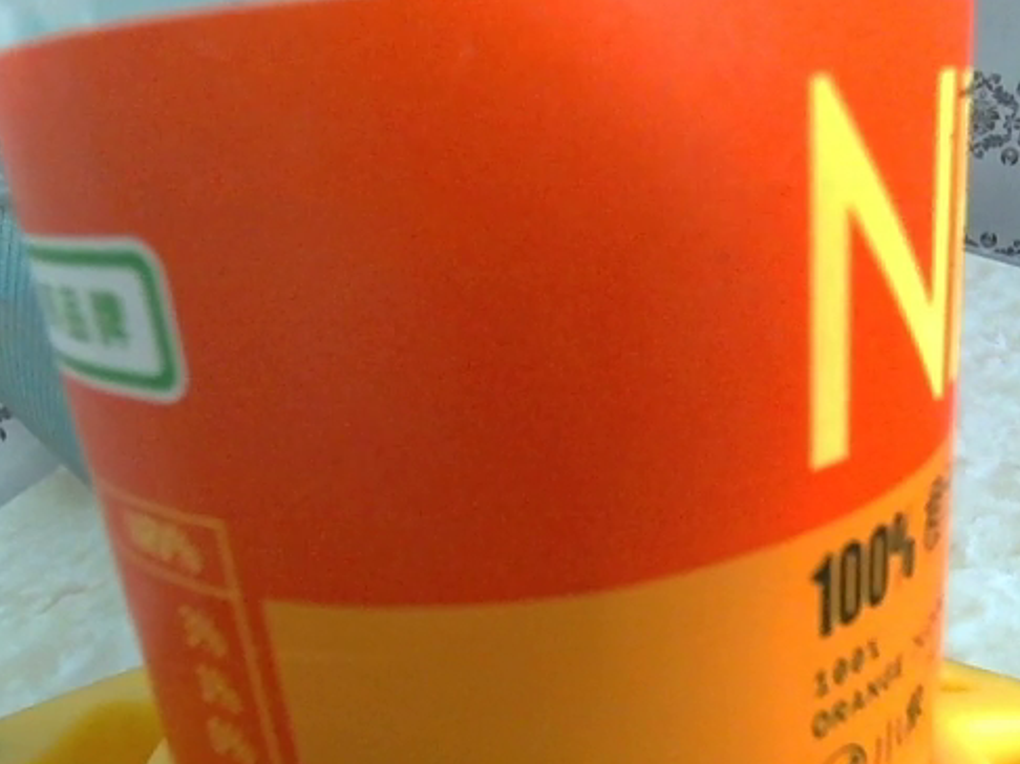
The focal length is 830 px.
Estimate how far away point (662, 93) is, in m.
0.041
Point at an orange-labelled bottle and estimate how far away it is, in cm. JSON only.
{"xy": [515, 389], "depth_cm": 4.3}
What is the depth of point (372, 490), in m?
0.044
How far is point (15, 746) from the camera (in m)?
0.065
